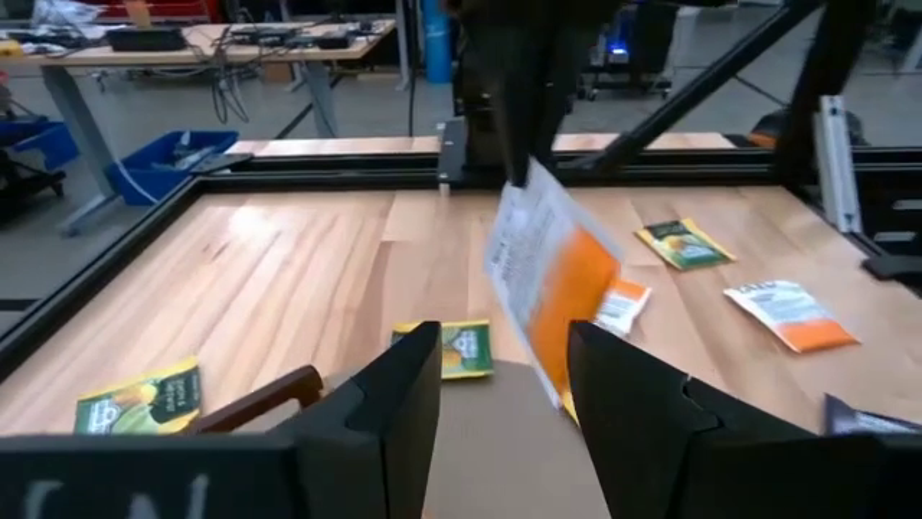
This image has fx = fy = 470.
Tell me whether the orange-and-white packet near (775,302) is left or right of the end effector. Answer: right
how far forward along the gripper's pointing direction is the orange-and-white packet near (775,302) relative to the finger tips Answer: roughly 25.3 centimeters
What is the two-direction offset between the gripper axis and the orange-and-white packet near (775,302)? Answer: right by 24.5 centimeters, then down by 10.5 centimeters
